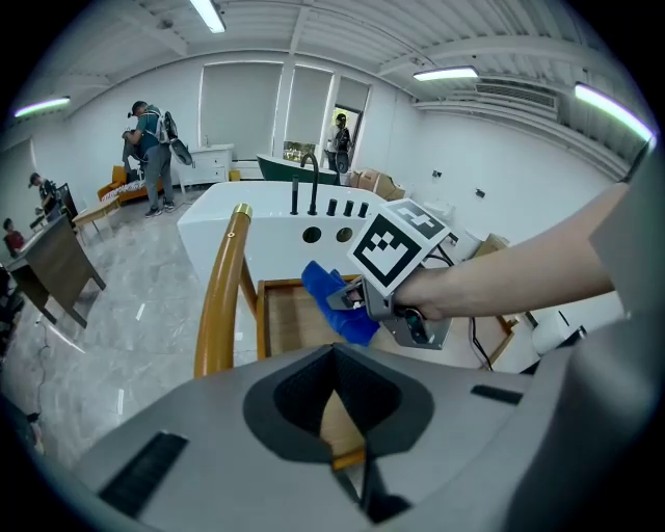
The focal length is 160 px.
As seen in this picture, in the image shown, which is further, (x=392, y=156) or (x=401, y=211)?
(x=392, y=156)

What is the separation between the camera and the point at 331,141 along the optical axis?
284.6 cm

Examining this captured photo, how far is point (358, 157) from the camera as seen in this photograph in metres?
3.13

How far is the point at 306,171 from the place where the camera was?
1.97m

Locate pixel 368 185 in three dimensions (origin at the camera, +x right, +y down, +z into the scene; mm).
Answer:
(707, -1609, 2821)

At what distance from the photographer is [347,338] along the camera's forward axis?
9.26 inches

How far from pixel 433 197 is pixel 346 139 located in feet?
7.34

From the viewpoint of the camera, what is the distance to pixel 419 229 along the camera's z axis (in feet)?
0.41

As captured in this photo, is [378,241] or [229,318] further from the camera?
[378,241]

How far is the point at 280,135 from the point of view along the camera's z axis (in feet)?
8.29

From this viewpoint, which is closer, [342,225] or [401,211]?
[401,211]

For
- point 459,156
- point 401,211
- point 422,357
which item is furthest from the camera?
point 459,156

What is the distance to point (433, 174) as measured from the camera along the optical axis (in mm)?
2837

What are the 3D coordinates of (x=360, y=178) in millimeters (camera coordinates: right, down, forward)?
(587, -1885, 3013)

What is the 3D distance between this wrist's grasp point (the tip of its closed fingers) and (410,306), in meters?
0.10

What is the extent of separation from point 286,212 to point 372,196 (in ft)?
2.96

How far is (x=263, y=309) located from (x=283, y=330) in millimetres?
48

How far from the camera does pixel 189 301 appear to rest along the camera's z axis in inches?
33.14

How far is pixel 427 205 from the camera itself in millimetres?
2620

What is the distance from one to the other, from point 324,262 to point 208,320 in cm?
93.4

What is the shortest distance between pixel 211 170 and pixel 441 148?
4.60m

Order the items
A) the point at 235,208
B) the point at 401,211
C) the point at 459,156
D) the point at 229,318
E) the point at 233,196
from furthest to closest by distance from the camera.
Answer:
the point at 459,156 → the point at 233,196 → the point at 235,208 → the point at 401,211 → the point at 229,318

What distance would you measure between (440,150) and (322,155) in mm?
2612

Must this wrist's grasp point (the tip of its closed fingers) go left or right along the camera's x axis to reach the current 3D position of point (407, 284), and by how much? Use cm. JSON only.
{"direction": "right", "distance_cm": 6.8}

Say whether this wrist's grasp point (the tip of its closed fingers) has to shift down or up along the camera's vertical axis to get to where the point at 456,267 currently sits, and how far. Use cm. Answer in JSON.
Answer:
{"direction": "up", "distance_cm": 5.4}

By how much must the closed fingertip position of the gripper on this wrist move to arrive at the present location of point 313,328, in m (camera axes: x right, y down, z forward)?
(-0.039, 0.048, 0.139)

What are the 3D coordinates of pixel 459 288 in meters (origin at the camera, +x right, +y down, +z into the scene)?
(0.114, 0.019, 0.118)
